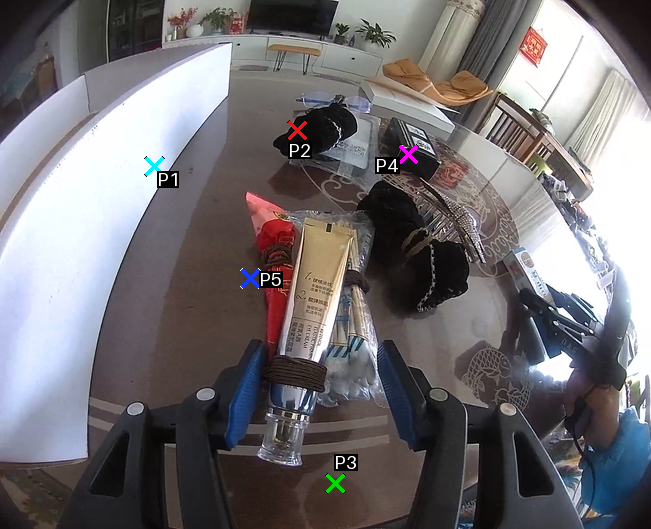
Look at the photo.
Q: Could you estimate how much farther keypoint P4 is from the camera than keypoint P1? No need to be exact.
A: 9 cm.
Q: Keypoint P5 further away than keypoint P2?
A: No.
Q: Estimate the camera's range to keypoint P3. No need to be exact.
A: 11 cm.
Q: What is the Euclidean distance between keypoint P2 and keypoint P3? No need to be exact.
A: 28 cm.
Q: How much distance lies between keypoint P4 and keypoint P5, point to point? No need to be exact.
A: 24 cm.
